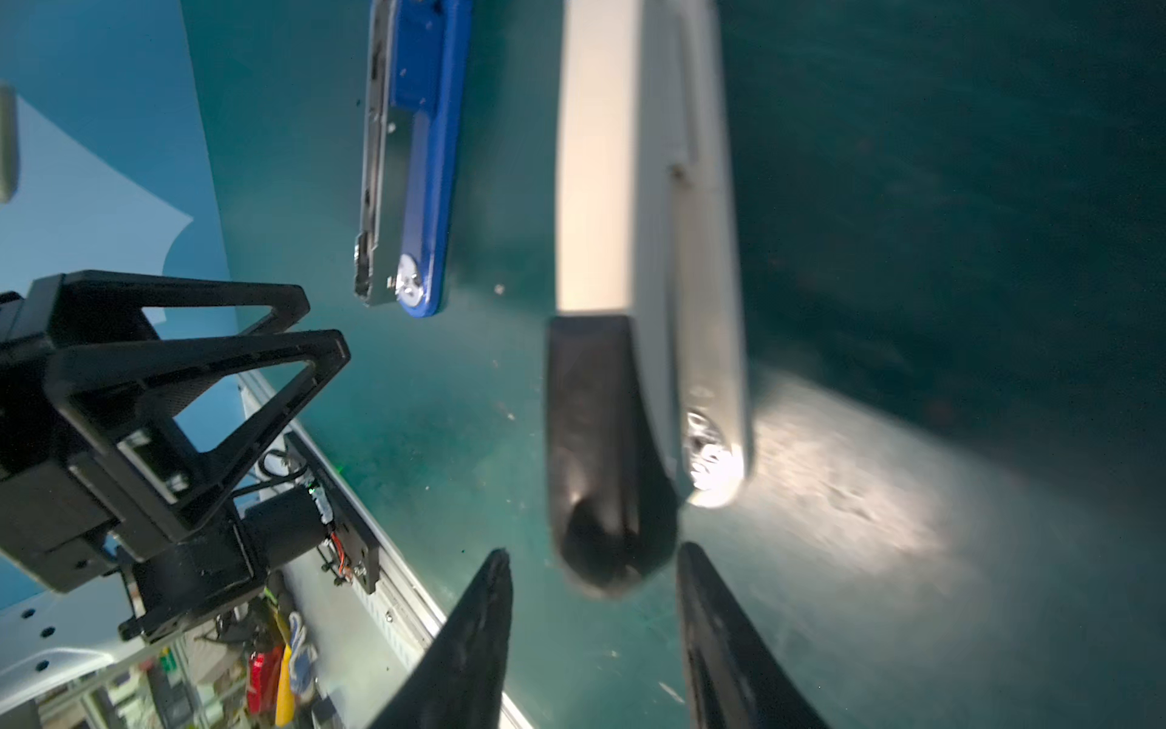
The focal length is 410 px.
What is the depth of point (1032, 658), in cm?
10.2
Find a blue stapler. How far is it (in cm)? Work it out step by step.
Position in the image: (419, 36)
Edge pixels: (364, 153), (454, 159)
Span in the image = √((454 - 364)² + (159 - 153)²) = 90 px
Real span ≈ 4.0 cm
Distance from the camera = focal length · real span / span in the image = 410 · 4.0 / 90 = 18.2 cm
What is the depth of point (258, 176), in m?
0.379
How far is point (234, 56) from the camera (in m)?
0.356
